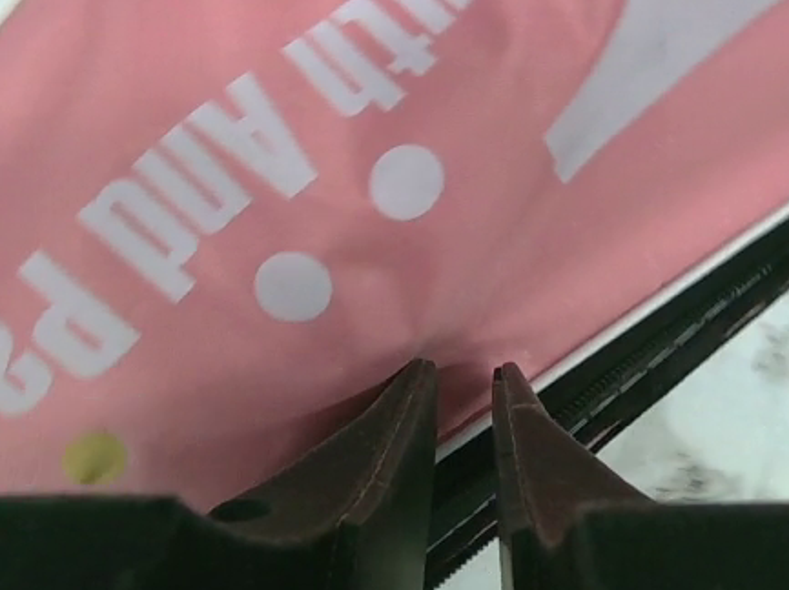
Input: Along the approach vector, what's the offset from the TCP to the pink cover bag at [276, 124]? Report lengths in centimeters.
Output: 3.1 cm or so.
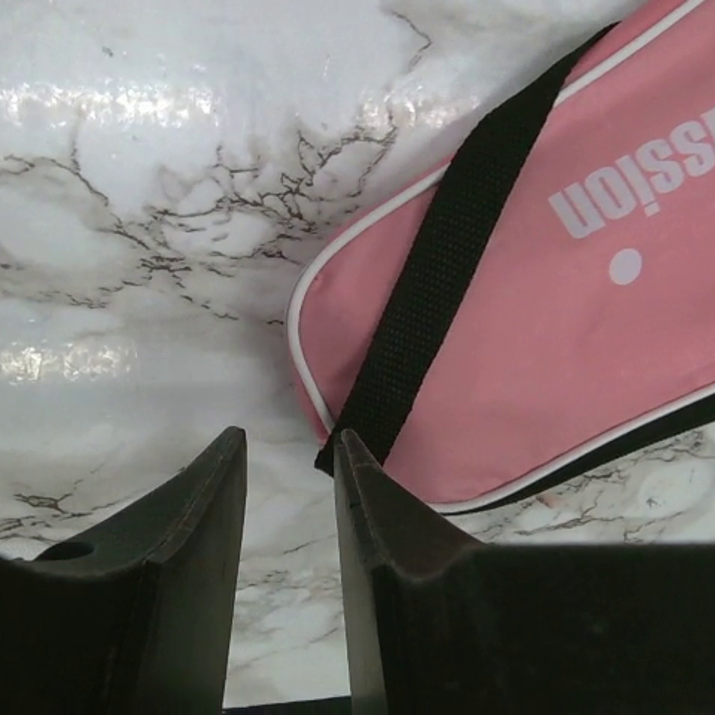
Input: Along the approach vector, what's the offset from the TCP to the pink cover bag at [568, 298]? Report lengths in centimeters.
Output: 4.6 cm or so.
